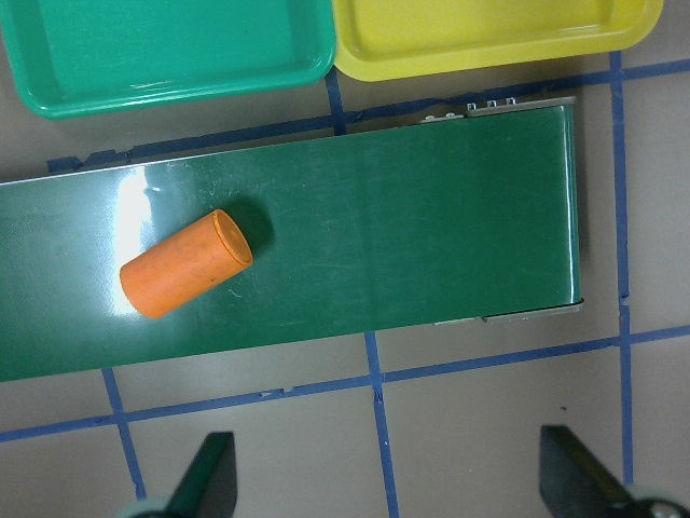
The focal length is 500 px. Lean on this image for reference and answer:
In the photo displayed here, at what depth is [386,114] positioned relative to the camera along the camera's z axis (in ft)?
1.385

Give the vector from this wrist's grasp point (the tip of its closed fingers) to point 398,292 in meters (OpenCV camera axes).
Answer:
(0.027, -0.032, 0.222)

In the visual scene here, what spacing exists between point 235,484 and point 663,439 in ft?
1.668

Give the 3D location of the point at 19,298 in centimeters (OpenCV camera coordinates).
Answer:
(-24.7, 3.0, 37.7)

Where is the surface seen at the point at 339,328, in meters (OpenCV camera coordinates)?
(-0.006, 0.054, 0.386)

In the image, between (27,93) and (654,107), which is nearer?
(27,93)

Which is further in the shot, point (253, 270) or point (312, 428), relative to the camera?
point (312, 428)

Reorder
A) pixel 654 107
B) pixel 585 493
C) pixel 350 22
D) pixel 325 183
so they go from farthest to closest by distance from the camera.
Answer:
pixel 654 107
pixel 350 22
pixel 325 183
pixel 585 493

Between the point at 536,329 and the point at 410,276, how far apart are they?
16.5cm

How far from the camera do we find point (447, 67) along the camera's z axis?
0.388 meters

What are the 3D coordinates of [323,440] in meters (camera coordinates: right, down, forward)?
(-0.023, 0.177, 0.488)

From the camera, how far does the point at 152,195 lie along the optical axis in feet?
1.196

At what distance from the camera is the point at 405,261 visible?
1.238ft

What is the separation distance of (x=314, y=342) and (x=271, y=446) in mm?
116

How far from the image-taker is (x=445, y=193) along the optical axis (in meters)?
0.367

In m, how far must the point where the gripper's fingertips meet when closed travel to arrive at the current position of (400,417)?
0.341

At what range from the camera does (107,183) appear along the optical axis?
36.2 centimetres

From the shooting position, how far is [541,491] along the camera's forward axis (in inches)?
5.72

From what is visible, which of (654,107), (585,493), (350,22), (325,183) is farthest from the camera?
(654,107)

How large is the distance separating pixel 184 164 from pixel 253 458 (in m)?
0.294

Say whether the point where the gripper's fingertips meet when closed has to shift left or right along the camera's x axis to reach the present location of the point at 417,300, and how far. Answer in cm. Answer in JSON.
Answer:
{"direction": "right", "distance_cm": 4.2}

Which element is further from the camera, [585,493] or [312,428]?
[312,428]

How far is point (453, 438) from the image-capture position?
19.37 inches

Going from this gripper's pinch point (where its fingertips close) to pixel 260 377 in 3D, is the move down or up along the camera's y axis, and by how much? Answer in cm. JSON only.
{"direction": "down", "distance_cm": 5.3}

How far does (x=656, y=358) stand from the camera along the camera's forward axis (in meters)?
0.479

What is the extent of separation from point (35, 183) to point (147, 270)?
10.7 centimetres

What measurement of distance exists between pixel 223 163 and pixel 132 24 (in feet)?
0.490
